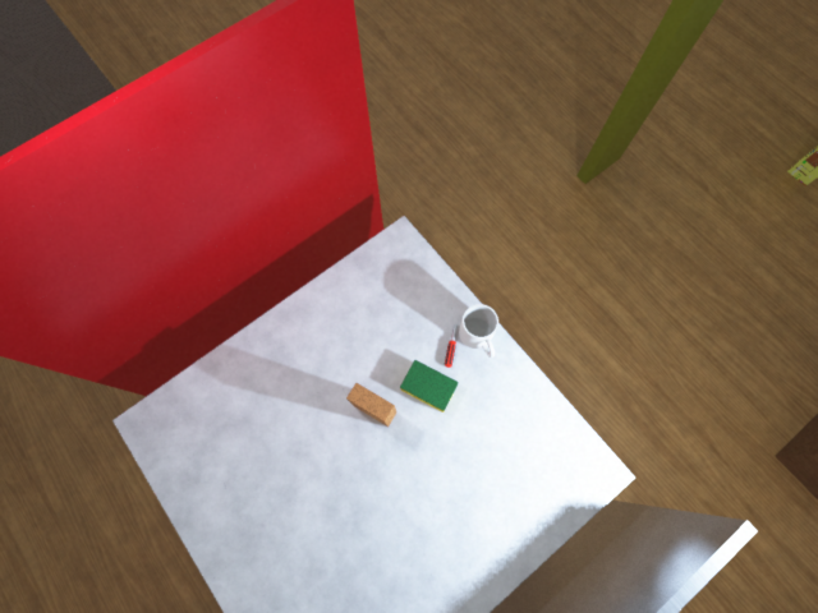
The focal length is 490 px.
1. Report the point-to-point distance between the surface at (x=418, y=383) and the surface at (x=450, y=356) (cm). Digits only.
10
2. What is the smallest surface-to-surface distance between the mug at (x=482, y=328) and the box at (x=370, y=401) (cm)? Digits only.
22
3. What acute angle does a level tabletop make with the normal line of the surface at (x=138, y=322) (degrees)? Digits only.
0
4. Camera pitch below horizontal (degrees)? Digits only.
72
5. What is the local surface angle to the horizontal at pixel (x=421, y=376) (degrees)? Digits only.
0
